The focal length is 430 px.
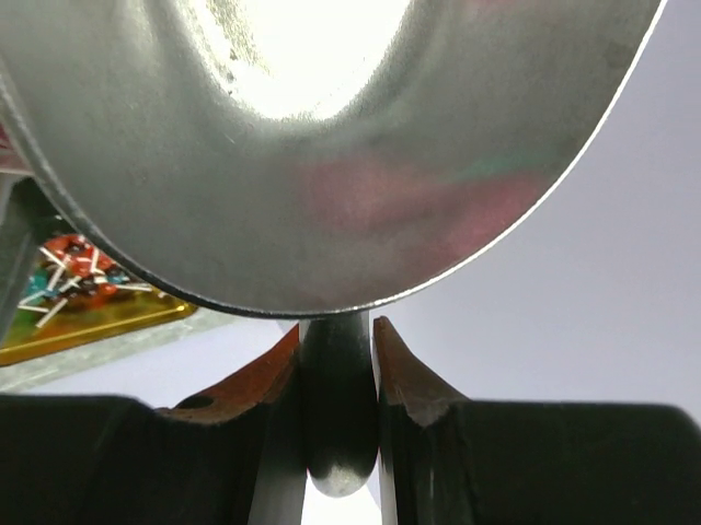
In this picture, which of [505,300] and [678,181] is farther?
[505,300]

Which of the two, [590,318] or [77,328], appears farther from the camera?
[590,318]

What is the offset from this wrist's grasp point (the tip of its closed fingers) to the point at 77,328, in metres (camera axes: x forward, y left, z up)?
(0.214, 0.235, -0.040)

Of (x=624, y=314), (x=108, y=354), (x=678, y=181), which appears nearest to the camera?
(x=678, y=181)

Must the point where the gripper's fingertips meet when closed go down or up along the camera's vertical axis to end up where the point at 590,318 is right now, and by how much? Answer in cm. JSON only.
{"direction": "down", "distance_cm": 5.3}

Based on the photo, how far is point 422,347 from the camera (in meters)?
0.69

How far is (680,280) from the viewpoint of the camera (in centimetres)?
45.9

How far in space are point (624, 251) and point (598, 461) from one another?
542mm

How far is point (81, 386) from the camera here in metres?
0.59

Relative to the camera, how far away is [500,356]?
605mm

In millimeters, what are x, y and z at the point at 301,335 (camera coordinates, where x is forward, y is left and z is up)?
(108, 14, -19)

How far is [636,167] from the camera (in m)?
0.47

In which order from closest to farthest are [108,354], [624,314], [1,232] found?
[1,232], [624,314], [108,354]

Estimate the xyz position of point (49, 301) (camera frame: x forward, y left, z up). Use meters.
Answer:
(0.338, 0.246, -0.033)

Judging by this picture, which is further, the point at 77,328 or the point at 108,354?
the point at 108,354

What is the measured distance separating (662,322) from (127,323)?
55.7 cm

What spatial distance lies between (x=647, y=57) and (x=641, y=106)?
0.05 meters

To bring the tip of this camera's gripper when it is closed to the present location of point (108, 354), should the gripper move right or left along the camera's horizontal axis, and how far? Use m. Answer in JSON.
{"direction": "left", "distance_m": 0.328}

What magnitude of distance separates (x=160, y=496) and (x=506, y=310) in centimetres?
60.3

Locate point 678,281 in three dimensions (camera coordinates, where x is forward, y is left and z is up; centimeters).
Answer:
(46.0, -34.5, -2.3)

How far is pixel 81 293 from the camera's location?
14.13 inches

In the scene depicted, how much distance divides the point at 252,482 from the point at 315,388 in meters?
0.03

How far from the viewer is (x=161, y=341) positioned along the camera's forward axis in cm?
63.8

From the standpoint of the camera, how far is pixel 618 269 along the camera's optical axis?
0.50 m

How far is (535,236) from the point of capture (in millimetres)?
553

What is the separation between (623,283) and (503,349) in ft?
0.58

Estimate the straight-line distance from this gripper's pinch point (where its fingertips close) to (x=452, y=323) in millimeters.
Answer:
522
